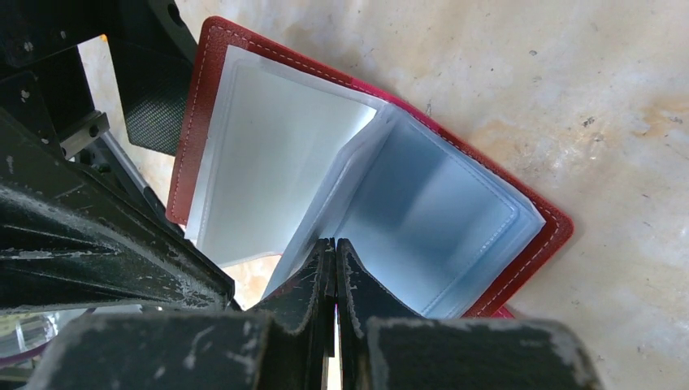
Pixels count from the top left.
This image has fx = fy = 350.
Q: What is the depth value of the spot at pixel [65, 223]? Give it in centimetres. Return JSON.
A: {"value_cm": 9.0}
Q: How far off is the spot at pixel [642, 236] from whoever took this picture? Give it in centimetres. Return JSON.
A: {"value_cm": 10.2}
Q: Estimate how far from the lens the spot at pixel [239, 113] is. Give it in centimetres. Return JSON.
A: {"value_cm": 14.0}
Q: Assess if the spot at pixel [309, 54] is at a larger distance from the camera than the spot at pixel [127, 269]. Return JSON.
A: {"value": true}
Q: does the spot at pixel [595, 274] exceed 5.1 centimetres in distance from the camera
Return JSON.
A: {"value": true}
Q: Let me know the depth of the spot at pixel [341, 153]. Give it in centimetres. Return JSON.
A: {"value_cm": 13.4}
